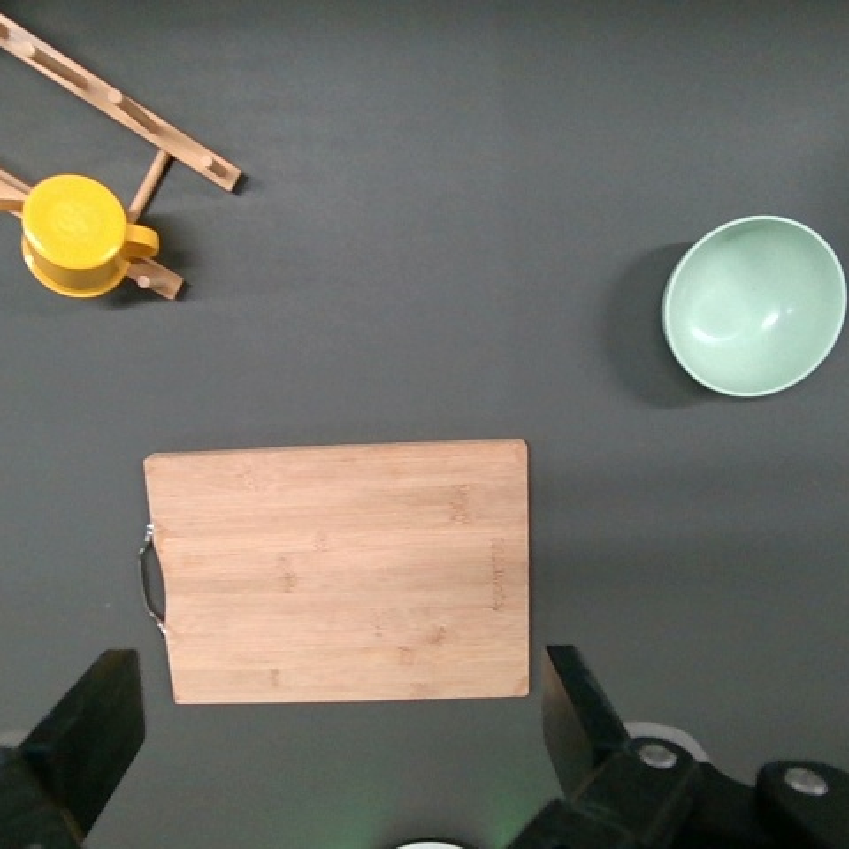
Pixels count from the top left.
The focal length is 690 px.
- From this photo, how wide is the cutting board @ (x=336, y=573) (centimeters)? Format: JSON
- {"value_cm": 32.5}
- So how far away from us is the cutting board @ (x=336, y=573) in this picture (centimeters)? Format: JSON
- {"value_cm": 60.8}
